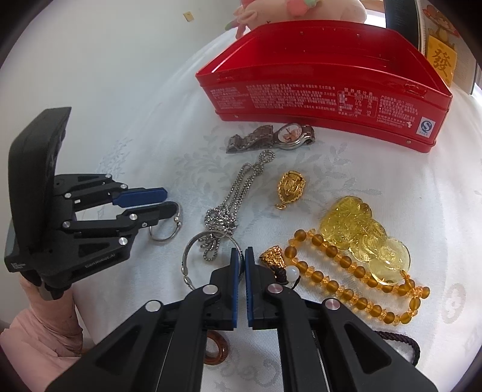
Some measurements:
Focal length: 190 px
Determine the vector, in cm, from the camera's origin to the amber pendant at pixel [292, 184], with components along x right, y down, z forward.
(3.8, -1.6, 13.3)
